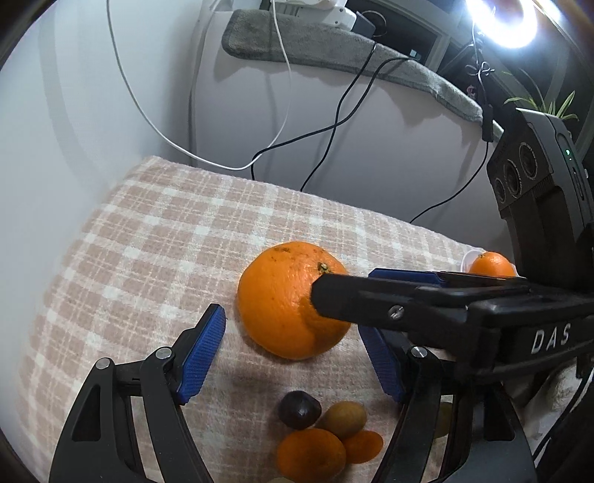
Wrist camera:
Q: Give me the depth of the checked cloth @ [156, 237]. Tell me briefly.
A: Its depth is about 168 millimetres.
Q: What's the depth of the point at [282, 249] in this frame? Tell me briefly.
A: Its depth is about 131 millimetres.
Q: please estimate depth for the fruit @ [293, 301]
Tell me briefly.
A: 111 millimetres or so.
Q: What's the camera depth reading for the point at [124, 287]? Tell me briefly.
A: 135 millimetres, roughly.
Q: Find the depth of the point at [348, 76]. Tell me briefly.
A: Approximately 263 millimetres.
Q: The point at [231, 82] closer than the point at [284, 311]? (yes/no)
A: no
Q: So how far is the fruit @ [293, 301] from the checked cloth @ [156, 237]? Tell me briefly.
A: Best guess: 133 millimetres.
